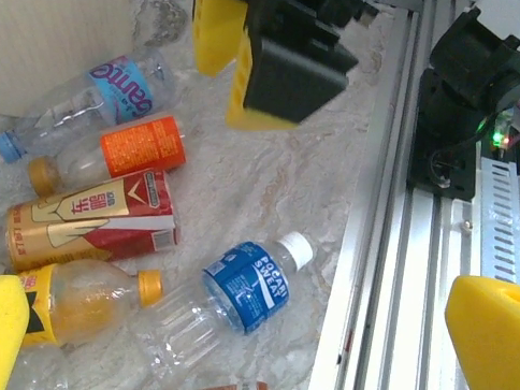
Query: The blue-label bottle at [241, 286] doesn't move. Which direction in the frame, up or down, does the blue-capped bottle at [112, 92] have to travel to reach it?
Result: down
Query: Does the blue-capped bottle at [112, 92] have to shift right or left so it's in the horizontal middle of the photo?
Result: right
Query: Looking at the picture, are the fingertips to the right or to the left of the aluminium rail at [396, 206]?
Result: left
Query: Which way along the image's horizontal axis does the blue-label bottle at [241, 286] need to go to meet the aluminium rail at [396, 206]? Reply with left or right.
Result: right
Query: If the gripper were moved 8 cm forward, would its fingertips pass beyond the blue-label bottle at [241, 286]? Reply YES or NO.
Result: NO
